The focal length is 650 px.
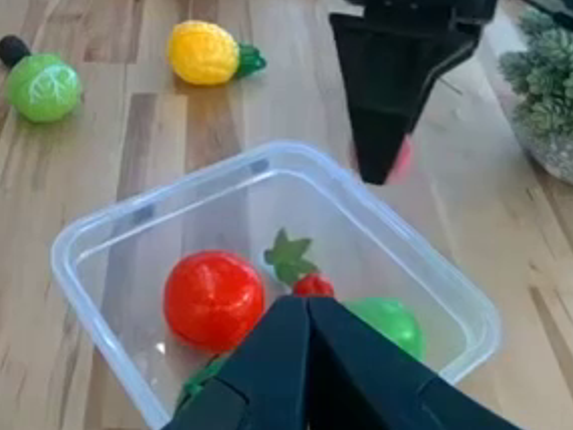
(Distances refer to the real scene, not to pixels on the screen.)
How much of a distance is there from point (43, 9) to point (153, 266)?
322 mm

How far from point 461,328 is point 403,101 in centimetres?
17.3

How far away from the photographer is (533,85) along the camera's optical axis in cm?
45.7

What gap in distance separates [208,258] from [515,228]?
0.241 meters

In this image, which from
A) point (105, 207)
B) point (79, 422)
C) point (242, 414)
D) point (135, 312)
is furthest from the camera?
point (105, 207)

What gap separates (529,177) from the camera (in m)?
0.516

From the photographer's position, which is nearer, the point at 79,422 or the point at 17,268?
the point at 79,422

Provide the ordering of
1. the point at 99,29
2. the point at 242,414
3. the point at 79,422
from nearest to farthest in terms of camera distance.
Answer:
the point at 242,414
the point at 79,422
the point at 99,29

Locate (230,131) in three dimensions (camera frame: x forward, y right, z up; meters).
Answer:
(0.498, -0.044, 0.064)

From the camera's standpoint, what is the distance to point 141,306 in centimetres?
37.5

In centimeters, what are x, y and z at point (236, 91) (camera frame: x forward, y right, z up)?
(53.7, -4.3, 10.3)

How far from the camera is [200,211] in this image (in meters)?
0.432

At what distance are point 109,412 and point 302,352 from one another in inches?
10.92

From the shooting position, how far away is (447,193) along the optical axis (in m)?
0.487

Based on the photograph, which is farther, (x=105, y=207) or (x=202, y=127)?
(x=202, y=127)

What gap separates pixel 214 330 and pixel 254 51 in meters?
0.287

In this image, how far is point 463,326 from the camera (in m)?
0.399

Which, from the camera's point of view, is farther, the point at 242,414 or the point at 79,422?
the point at 79,422

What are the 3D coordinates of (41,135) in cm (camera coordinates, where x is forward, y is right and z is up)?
(46.2, -18.0, 5.8)

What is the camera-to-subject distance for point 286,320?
3.62 inches

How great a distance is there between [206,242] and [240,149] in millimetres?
98

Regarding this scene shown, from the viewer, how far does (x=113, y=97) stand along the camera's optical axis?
0.505 m

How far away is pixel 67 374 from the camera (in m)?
0.338
